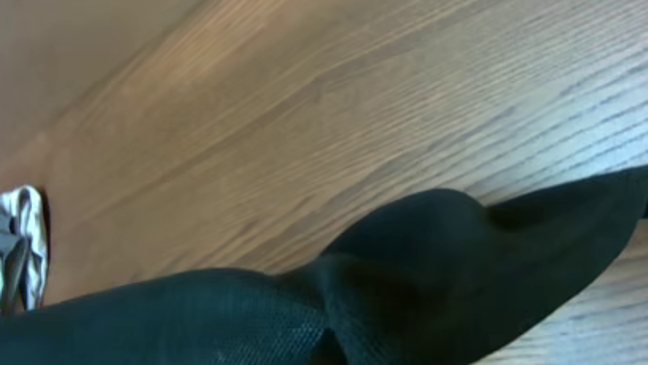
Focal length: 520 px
Input: Find the depth of the spot at (320, 99). (Unit: centimetres)
Output: Approximately 46.9 cm.
Input: For my depth test, please say which of the spot at (513, 115) and the spot at (385, 197) is the farther object.
Output: It's the spot at (385, 197).
Input: How far does the camera sit from the spot at (613, 310) in centimetres?
Output: About 31.8 cm from the camera.
Input: Where along the depth axis is the spot at (590, 153), counting from the camera in centimetres?
Output: Somewhere near 33.2 cm.
Input: Range to the spot at (40, 281) in centimetres?
Output: Around 71.1 cm.
Input: Can you tell how far the spot at (280, 73) is from the camera in centimetres?
Output: It's about 50.0 cm away.
